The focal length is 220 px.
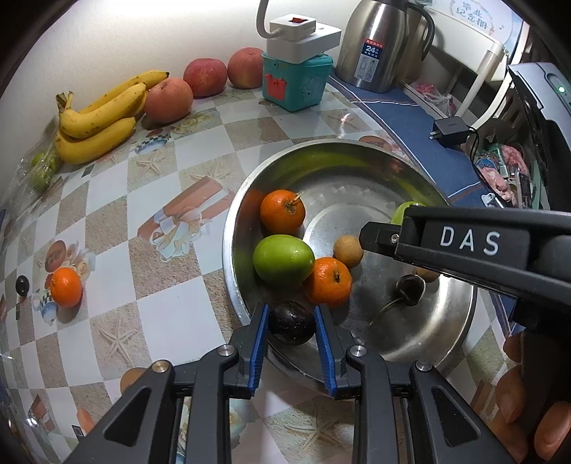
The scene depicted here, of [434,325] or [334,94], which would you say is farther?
[334,94]

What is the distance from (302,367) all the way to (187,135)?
0.278m

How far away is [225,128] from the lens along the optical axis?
0.237 metres

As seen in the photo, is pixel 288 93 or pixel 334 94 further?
pixel 334 94

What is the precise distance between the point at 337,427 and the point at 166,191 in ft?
0.879

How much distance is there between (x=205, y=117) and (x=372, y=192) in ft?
0.796

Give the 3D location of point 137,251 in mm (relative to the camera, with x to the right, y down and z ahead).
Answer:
(-140, 0, 168)

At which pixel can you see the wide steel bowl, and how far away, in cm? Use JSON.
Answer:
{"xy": [357, 285], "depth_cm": 17.8}

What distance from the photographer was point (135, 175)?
199 millimetres

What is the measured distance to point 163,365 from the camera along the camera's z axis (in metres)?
0.066

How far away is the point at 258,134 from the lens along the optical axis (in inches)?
9.29

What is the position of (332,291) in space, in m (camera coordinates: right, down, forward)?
(0.029, 0.027, 0.145)

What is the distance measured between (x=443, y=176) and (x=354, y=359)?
31.3 cm

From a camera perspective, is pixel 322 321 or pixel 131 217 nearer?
pixel 322 321

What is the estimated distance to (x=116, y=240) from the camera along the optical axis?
0.170m

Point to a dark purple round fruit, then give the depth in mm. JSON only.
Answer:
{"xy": [292, 322], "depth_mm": 107}

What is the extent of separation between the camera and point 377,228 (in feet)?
0.416

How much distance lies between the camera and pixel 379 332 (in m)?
0.163

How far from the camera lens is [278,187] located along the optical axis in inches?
7.46
